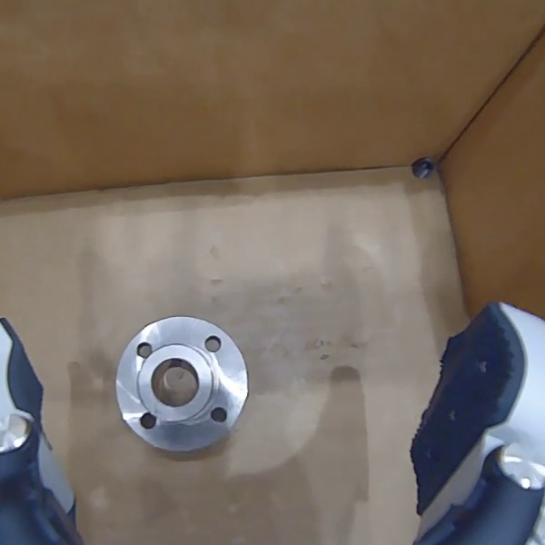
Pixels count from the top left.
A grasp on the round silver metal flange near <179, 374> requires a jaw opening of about 6 cm.
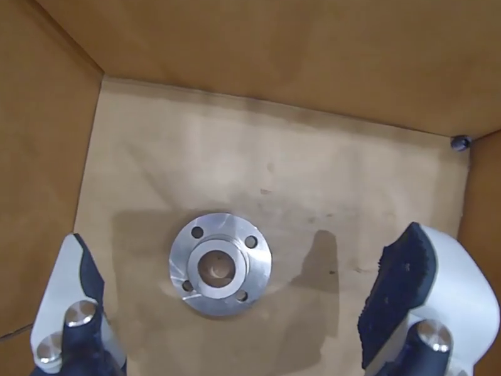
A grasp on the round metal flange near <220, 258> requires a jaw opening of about 6 cm.
